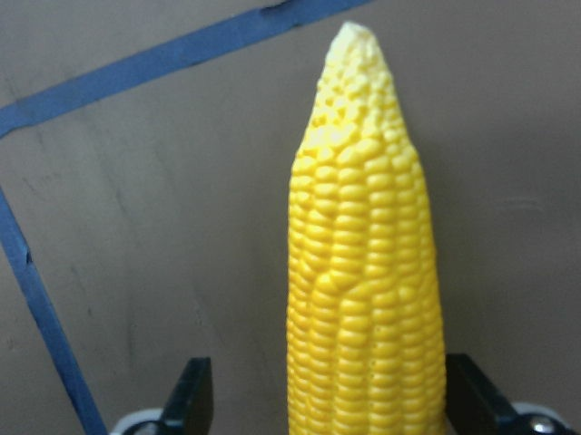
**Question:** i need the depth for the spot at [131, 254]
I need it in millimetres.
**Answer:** 159

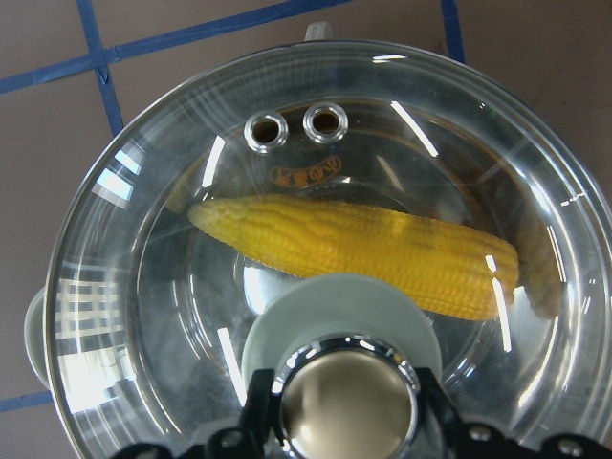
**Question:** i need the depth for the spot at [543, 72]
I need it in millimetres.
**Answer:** 296

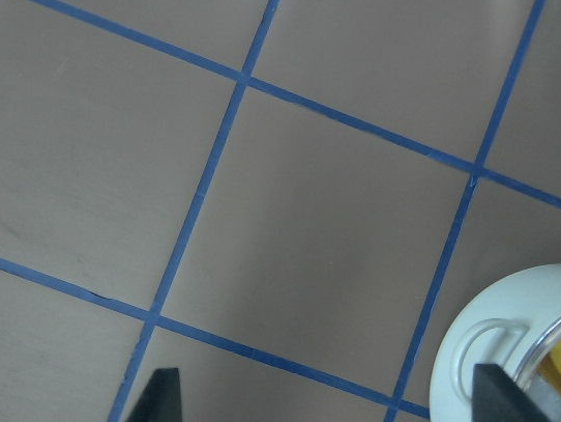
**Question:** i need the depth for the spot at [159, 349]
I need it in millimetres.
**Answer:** 440

